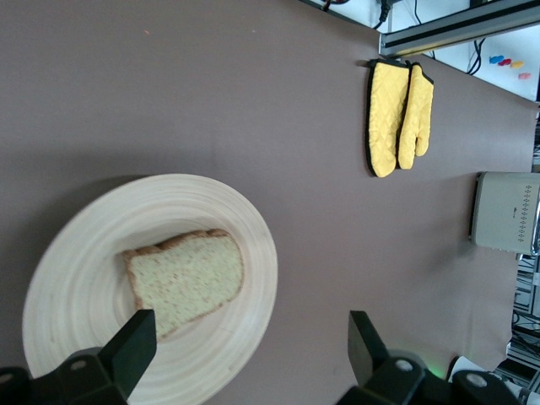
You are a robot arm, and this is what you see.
1. How far are the toast at [186, 273] and the plate at [77, 288] from each other?
Options: 6.8 cm | 11.7 cm
11.7 cm
2. Along the viewing direction, how far away is the toast?
Options: 112.1 cm | 67.0 cm | 40.1 cm | 187.5 cm
40.1 cm
3. Is the toast's width bigger than 30 cm?
Options: Yes | No
No
4. From this vantage point, how far off is the plate?
Options: 52.0 cm | 33.2 cm | 81.2 cm | 127.0 cm
33.2 cm
